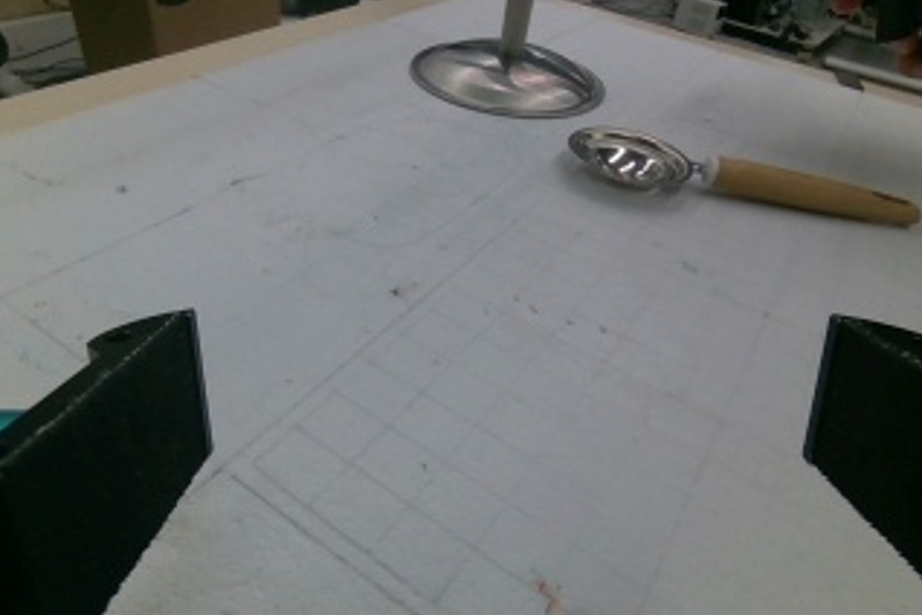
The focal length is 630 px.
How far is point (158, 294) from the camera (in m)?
0.253
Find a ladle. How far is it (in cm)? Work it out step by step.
Position in the image: (636, 161)
Edge pixels: (571, 145), (907, 225)
Apparent span = sqrt((907 - 571)^2 + (225 - 145)^2) = 345 px
Actual span ≈ 20.2 cm
Distance from the camera = focal length * actual span / apparent span = 630 * 20.2 / 345 = 36.9 cm
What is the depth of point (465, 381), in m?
0.235
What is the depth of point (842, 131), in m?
0.474
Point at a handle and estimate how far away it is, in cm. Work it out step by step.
Position in the image: (758, 181)
Edge pixels: (712, 172), (919, 214)
Apparent span = sqrt((919 - 712)^2 + (214 - 172)^2) = 211 px
Actual span ≈ 12.4 cm
Distance from the camera = focal length * actual span / apparent span = 630 * 12.4 / 211 = 37.0 cm
